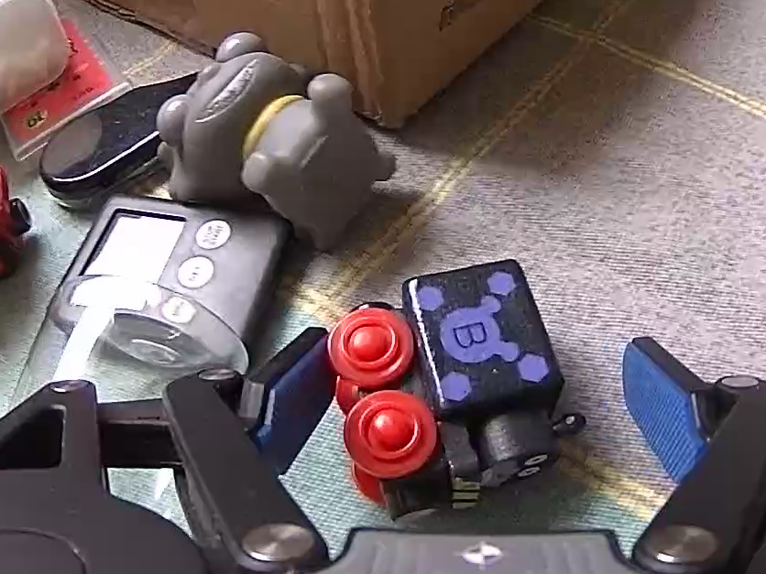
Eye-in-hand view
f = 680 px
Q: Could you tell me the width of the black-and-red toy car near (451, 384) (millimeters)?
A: 46mm.
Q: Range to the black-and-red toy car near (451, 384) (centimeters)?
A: 13.4cm.
